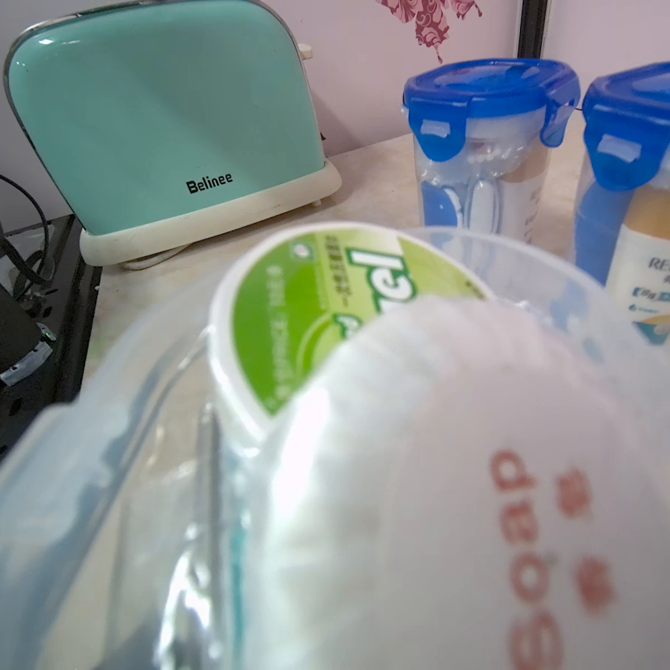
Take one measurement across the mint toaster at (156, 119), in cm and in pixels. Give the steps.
True size ≈ 24.3 cm
Edges: (39, 157), (303, 73)
Size in the image = √((303 - 39)² + (157 - 73)²) = 277 px
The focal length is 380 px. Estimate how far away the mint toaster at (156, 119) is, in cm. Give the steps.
Distance from the camera = focal length × true size / size in the image = 380 × 24.3 / 277 = 33.3 cm
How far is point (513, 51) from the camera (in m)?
0.673
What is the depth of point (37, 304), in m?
0.337
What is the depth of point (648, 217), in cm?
15.1
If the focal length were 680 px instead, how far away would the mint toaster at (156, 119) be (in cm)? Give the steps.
Distance from the camera = focal length × true size / size in the image = 680 × 24.3 / 277 = 59.7 cm
